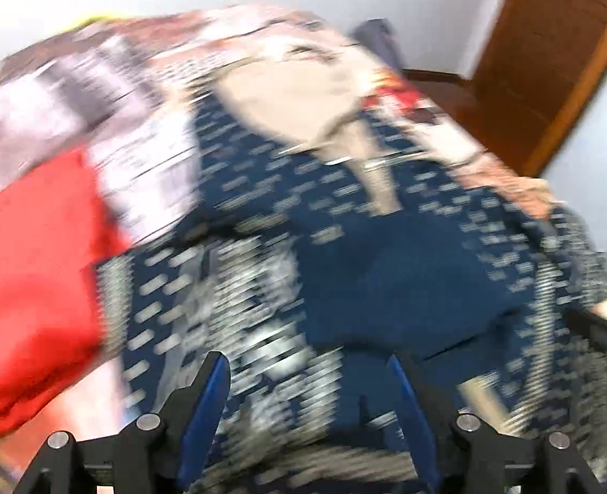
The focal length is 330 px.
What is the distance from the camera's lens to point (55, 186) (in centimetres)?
24.5

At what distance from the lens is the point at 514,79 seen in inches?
57.94

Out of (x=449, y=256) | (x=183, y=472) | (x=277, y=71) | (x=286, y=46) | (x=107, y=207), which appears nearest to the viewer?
(x=183, y=472)

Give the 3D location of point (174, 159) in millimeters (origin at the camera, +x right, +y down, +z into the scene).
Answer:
(-135, -95, 318)

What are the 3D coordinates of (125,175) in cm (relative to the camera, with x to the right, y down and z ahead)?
(-19.5, -8.2, 31.5)

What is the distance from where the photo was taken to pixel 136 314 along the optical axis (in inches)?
7.74

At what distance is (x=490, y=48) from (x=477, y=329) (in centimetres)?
214.7

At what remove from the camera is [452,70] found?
1834mm

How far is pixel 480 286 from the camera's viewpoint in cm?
25.6

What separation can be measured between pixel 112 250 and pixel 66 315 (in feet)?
0.21

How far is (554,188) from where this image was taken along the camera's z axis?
1.00 metres

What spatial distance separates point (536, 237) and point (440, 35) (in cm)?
187.3

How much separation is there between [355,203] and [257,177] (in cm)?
8.5

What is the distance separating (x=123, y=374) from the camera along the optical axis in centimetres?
18.4

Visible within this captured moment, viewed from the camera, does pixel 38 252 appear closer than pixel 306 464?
No

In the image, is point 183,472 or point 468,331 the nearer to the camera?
point 183,472

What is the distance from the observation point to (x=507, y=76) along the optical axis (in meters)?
1.51

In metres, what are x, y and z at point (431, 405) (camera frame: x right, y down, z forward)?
(0.034, 0.042, 0.075)

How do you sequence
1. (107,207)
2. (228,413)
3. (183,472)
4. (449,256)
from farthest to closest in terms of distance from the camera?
1. (107,207)
2. (449,256)
3. (228,413)
4. (183,472)

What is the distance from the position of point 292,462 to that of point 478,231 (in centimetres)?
28.3

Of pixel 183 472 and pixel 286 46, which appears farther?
pixel 286 46

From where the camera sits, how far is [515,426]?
16.2 centimetres

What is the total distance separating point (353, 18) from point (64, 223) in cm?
161.3
